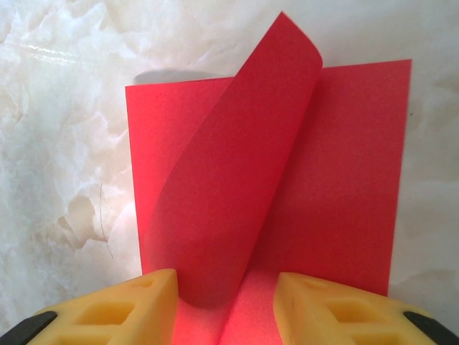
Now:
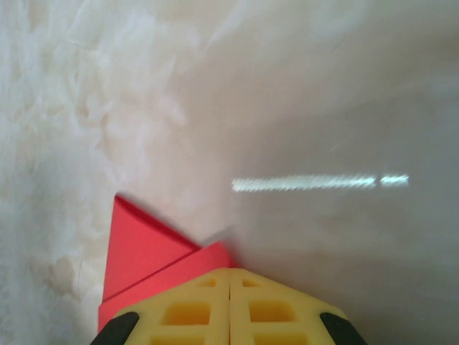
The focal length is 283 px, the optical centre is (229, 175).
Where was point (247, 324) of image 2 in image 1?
on the gripper
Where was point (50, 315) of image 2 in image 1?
[70, 279]
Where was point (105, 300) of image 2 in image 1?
[140, 217]
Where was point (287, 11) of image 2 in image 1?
out of view
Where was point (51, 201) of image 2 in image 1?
[50, 136]
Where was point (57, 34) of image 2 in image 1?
out of view
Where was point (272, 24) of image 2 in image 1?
out of view
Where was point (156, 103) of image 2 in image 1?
out of view
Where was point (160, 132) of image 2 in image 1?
out of view
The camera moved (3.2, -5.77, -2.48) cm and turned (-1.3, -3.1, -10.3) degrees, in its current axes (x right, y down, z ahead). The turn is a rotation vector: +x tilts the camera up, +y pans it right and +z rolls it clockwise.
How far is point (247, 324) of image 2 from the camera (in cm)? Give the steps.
Match in image 1: it moves with the camera, so can't triangulate
Depth by eye ≈ 5.9 cm
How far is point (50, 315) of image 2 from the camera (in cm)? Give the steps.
Match in image 1: (70, 279)
Lens distortion: small
Without the rotation = (70, 279) rotated by (1.3, 3.1, 10.3) degrees = (76, 241)
Shift in y = 241 - 315 = -74 px
Pixels from centre = 241 - 175 = 66 px
Depth = (focal length · move down - pixels from centre · move ahead) / shift = (283 · (-5.77) - 66 · (-2.48)) / (-74) = (-1632.91 - (-163.68)) / (-74) = -1469.23 / (-74) = 19.9 cm
